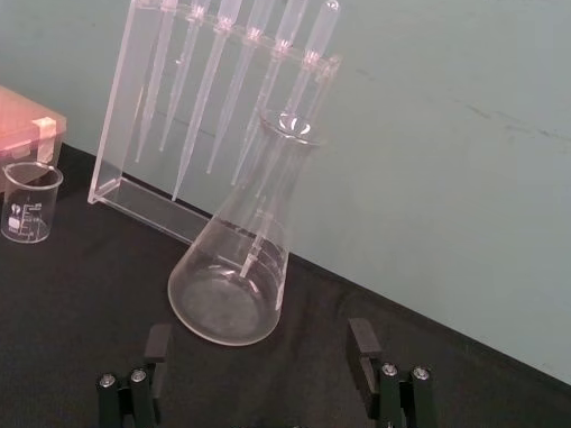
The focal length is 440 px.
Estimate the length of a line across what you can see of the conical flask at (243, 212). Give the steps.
Real span ~ 15.5 cm
Edges: (214, 342), (267, 111)
Span in pixels = sqrt((267 - 214)**2 + (342 - 111)**2) = 237 px
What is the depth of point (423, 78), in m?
0.562
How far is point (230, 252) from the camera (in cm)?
32.2
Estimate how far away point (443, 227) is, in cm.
61.0
